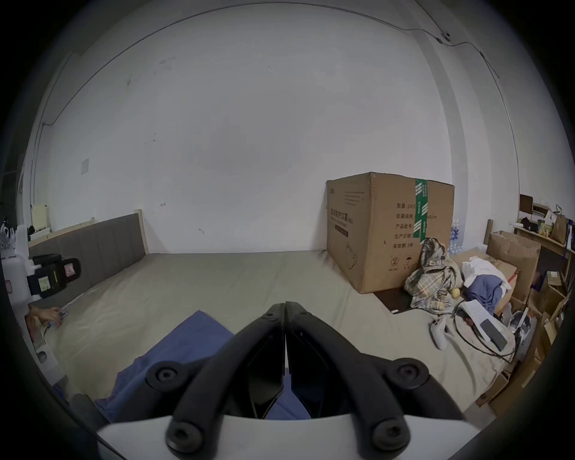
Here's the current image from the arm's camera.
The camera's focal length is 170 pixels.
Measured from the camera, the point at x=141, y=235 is 1.074 m away.
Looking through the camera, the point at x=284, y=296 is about 0.659 m away.
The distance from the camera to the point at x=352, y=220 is 0.745 m.
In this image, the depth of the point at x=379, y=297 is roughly 0.605 m.
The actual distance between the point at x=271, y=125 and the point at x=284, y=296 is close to 1.050 m.
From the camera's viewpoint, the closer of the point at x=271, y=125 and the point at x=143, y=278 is the point at x=143, y=278.
